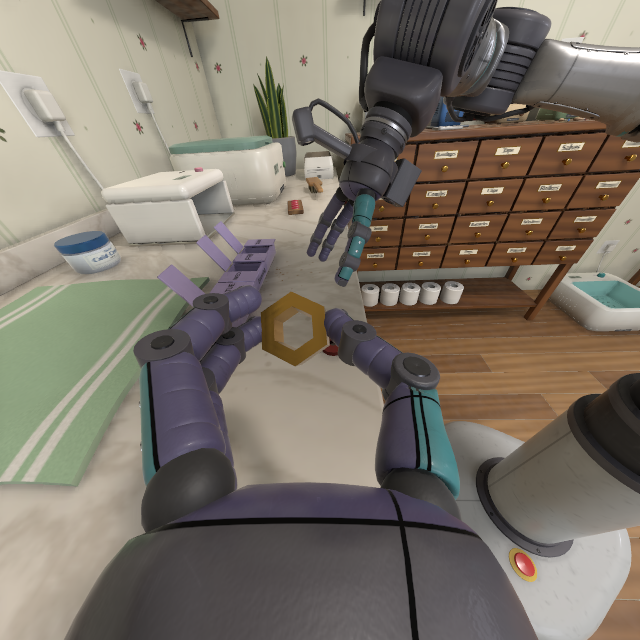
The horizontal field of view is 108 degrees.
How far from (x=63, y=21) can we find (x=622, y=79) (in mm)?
909

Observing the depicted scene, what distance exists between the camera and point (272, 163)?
64.5 cm

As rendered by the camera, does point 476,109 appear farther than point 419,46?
Yes

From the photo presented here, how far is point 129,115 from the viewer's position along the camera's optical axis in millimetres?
594

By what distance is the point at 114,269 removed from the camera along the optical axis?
0.394 metres

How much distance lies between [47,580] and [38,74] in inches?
28.93

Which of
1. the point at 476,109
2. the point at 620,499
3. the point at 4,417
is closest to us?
the point at 4,417

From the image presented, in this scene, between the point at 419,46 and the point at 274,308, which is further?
the point at 419,46

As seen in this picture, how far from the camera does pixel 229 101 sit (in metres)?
1.025

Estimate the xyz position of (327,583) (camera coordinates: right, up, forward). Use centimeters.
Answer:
(0.1, -2.6, 2.3)

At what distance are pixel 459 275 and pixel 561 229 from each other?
0.567 m

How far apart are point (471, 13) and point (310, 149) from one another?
1.208 metres

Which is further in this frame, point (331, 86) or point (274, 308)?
point (331, 86)

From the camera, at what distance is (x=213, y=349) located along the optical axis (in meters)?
0.077

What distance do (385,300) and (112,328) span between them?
1.269 meters

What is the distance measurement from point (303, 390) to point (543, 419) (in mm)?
1246

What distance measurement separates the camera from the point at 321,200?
2.207 ft

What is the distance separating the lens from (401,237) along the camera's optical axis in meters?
1.091

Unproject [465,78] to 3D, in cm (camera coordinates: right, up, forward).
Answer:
(14.7, 24.3, 23.1)

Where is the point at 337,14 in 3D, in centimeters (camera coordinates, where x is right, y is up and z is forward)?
(6.6, 115.0, 86.3)

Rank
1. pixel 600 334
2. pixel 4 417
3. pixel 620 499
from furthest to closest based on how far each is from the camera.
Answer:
pixel 600 334 > pixel 620 499 > pixel 4 417

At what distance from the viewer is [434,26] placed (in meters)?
0.140

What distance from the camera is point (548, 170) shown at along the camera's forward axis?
34.54 inches
